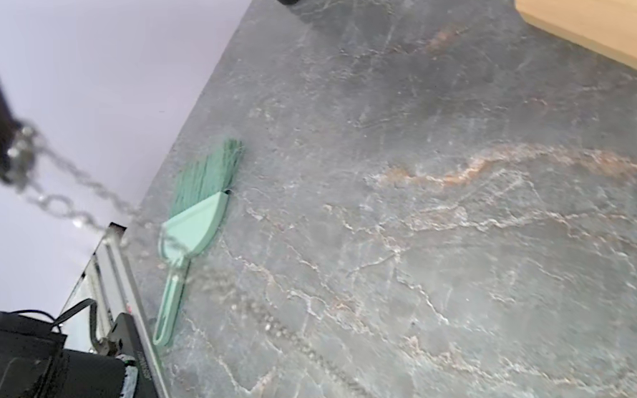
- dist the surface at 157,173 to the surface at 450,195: 19.8 inches.
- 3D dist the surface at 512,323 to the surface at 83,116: 23.5 inches.
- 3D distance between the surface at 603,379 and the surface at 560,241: 2.4 inches.
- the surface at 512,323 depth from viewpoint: 8.5 inches.
